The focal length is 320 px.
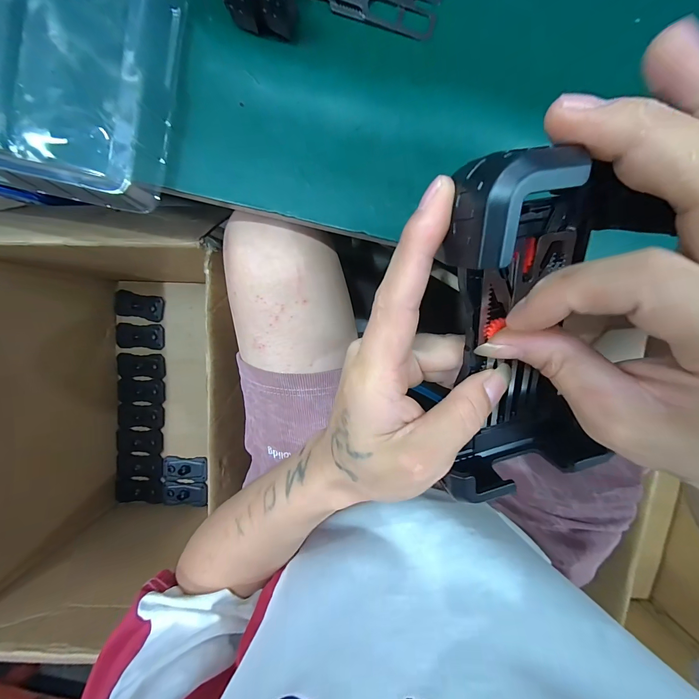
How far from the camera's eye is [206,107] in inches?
8.86

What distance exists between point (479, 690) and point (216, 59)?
17.58 inches

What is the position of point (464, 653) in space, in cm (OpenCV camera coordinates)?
(7.7, 20.4, 21.4)

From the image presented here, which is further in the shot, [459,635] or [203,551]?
[203,551]

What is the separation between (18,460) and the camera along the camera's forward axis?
57.1 cm

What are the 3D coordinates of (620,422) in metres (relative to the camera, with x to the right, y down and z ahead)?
(0.100, 0.027, 0.118)

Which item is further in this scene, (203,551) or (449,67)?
(203,551)

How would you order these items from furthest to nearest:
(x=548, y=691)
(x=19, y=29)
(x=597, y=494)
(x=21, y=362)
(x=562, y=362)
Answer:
(x=21, y=362), (x=597, y=494), (x=19, y=29), (x=548, y=691), (x=562, y=362)

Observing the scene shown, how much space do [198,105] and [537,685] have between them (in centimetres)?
43.4

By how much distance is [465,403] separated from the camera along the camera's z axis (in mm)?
141

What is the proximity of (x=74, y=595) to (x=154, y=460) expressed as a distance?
27.9cm

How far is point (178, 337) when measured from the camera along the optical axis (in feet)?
2.62

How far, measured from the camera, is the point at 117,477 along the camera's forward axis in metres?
0.80

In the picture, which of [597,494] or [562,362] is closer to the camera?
[562,362]

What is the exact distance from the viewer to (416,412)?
0.14 metres

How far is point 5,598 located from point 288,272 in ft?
2.61

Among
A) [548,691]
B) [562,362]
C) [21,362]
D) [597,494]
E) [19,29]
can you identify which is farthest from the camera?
[21,362]

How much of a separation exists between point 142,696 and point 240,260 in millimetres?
282

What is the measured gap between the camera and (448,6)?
0.22 metres

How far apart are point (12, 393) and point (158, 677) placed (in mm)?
614

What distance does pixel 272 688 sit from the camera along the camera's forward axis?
7.00 inches

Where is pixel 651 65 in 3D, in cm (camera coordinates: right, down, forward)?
(9.5, -8.9, 10.0)

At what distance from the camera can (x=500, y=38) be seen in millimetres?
220
